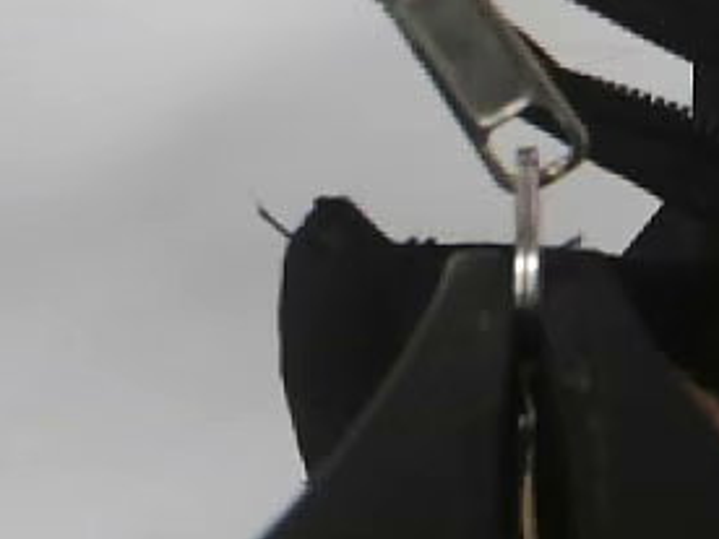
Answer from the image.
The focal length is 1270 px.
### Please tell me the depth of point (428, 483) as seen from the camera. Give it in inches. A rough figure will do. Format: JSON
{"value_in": 3}

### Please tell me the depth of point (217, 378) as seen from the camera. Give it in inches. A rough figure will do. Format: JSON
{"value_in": 13}

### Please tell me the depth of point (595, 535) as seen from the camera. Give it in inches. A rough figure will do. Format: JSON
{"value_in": 3}

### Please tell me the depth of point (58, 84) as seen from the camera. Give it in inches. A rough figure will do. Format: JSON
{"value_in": 15}

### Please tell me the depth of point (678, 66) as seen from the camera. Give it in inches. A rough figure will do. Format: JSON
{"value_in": 13}

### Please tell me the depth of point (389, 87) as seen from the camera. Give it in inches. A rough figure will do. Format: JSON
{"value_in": 14}

